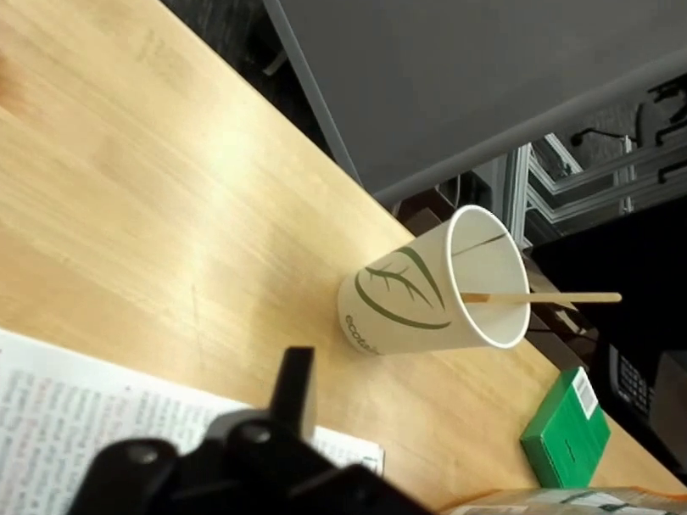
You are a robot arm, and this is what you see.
Query: To get to the cream tapered paper cup at (396, 298) in this view, which way must the flat green cardboard box at (564, 439) slide, left or right?
Result: left
Query: is the cream tapered paper cup at (396, 298) more than 0.2 meters across
Result: no
Query: in terms of distance from the camera, is the flat green cardboard box at (564, 439) farther or closer than the cream tapered paper cup at (396, 298)?
Result: farther
Query: If someone slid the cream tapered paper cup at (396, 298) over to the flat green cardboard box at (564, 439), would it travel up or down in the frame?
Result: down
